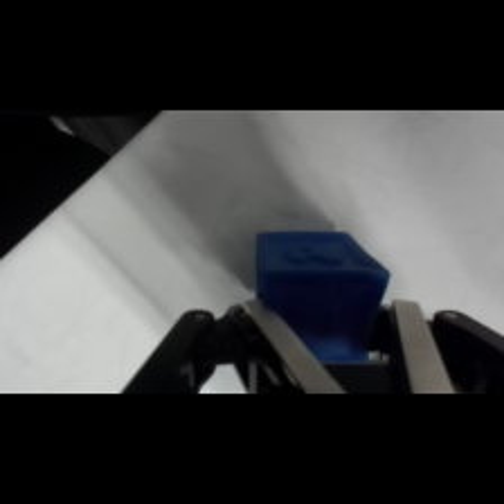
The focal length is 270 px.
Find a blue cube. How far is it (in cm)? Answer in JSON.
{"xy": [327, 286], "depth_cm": 11.2}
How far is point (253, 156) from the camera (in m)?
0.165
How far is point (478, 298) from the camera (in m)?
0.193
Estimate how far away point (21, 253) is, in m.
0.189
